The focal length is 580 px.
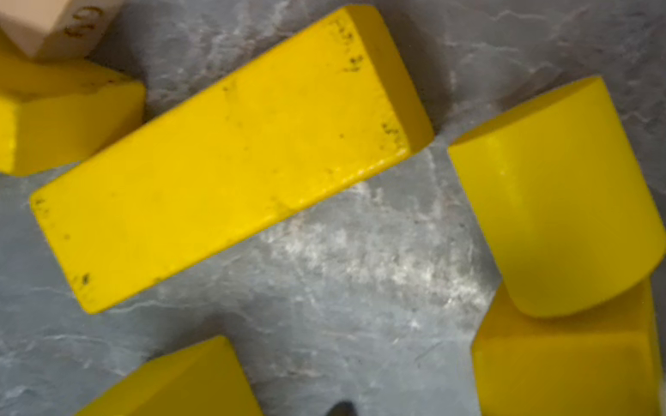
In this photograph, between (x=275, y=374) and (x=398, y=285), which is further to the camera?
(x=275, y=374)

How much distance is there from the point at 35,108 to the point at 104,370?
7.9cm

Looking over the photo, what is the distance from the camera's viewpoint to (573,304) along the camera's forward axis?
88mm

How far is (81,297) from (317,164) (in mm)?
69

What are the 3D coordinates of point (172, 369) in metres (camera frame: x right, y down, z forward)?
(-0.033, 0.033, 0.158)

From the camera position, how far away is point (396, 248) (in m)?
0.135

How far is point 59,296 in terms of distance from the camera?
0.614ft

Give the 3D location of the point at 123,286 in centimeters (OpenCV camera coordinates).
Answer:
(-4.3, 1.5, 15.3)

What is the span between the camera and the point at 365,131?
0.372ft

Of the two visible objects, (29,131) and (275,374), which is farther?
(275,374)

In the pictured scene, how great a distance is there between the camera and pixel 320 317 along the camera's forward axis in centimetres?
15.0

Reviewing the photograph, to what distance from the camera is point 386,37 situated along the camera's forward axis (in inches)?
4.62

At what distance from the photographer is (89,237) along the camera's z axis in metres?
0.153

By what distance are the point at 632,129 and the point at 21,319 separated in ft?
0.559

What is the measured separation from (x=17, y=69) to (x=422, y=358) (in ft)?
0.342

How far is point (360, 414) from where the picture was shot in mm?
152

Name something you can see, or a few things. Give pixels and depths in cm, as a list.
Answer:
- yellow block (569, 405): 9.3 cm
- yellow cylinder (555, 195): 8.7 cm

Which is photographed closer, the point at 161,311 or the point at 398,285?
the point at 398,285
